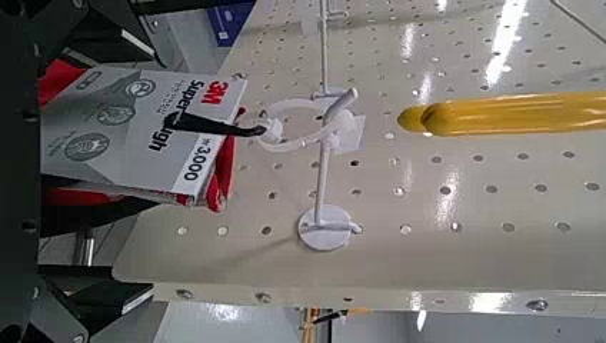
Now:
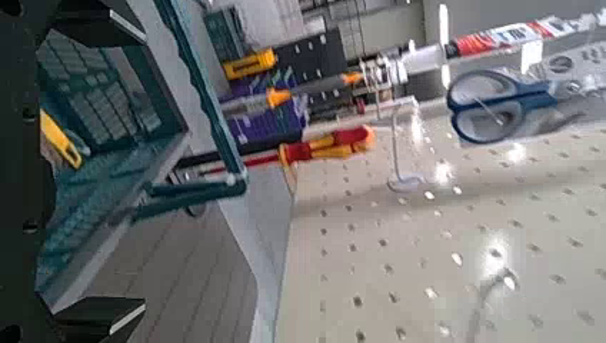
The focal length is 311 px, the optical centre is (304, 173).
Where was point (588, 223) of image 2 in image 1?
[445, 37]
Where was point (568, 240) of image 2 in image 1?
[427, 44]
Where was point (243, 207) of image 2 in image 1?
hidden
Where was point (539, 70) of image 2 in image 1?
out of view
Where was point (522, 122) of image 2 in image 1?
out of view
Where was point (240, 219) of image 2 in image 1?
hidden
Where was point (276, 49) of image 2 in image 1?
out of view
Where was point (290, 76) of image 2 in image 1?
out of view
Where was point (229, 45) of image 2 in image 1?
out of view
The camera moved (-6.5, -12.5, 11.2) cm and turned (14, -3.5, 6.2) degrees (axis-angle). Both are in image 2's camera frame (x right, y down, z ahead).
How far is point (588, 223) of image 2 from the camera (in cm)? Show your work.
In image 1: (445, 37)
Lens distortion: small
Corrected for the turn = (445, 37) rotated by (-14, 3.5, -6.2) degrees = (446, 103)
Parallax in x = 446 − 588 = -142 px
Pixels from centre = 446 − 304 = 142 px
Depth = (focal length × move right − pixels from centre × move ahead) ÷ parallax = (311 × (-6.5) − 142 × 11.2) ÷ (-142) = (-2021.5 − 1590.4) ÷ (-142) = -3611.9 ÷ (-142) = 25.4 cm
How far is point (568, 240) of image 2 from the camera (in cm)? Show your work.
In image 1: (427, 44)
Lens distortion: small
Corrected for the turn = (427, 44) rotated by (-14, 3.5, -6.2) degrees = (430, 112)
Parallax in x = 430 − 568 = -138 px
Pixels from centre = 430 − 304 = 126 px
Depth = (focal length × move right − pixels from centre × move ahead) ÷ parallax = (311 × (-6.5) − 126 × 11.2) ÷ (-138) = (-2021.5 − 1411.2) ÷ (-138) = -3432.7 ÷ (-138) = 24.9 cm
